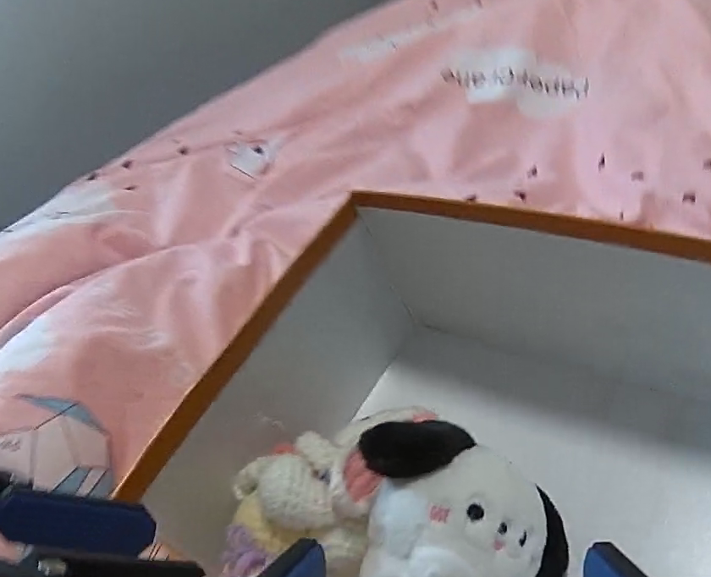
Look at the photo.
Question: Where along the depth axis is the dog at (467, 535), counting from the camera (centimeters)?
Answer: 23.2 cm.

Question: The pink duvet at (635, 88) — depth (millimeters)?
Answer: 583 mm.

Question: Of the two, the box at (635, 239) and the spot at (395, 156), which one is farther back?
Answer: The spot at (395, 156).

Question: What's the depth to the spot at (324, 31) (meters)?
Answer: 1.959 m.

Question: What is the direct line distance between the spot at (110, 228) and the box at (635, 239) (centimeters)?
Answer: 47.5 cm.

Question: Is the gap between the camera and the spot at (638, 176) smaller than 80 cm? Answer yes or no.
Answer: Yes.

